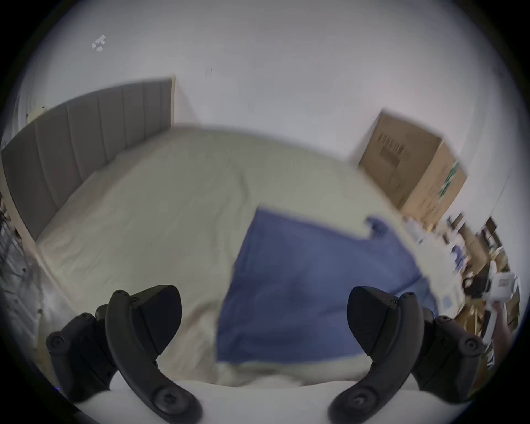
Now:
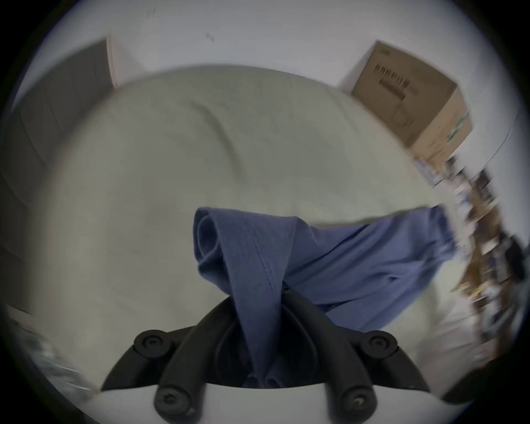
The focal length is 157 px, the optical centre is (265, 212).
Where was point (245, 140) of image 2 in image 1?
[256, 195]
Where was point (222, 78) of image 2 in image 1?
[251, 147]
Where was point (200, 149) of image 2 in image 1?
[230, 195]
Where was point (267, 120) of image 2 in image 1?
[273, 185]
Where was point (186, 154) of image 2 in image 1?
[221, 196]
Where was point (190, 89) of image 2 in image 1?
[228, 151]
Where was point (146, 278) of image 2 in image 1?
[183, 248]
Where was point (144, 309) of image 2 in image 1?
[174, 263]
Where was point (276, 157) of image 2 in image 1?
[272, 208]
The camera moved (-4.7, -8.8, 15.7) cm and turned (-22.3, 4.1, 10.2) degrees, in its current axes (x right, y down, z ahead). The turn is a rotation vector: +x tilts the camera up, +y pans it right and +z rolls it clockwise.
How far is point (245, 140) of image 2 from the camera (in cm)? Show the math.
Match in image 1: (256, 195)
Lens distortion: too large to triangulate
Depth by eye ≈ 26.6 cm
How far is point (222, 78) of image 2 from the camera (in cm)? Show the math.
Match in image 1: (251, 147)
Lens distortion: too large to triangulate
Depth by eye ≈ 43.2 cm
